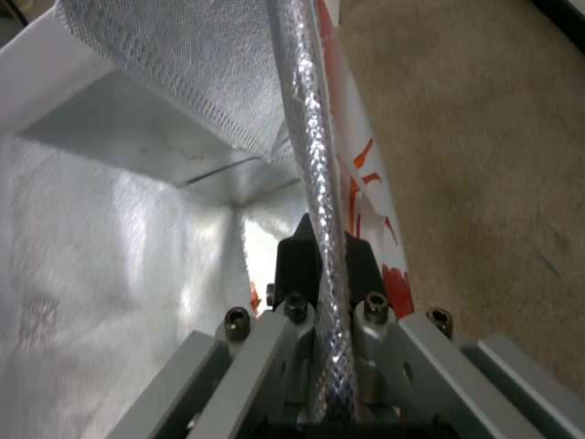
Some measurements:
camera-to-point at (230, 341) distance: 8.9 cm
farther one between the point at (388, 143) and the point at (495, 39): the point at (495, 39)
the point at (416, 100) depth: 74.6 cm
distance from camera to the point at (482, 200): 60.4 cm
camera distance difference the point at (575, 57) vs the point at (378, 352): 64.6 cm
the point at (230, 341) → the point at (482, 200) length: 66.1 cm
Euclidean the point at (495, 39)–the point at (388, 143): 42.8 cm
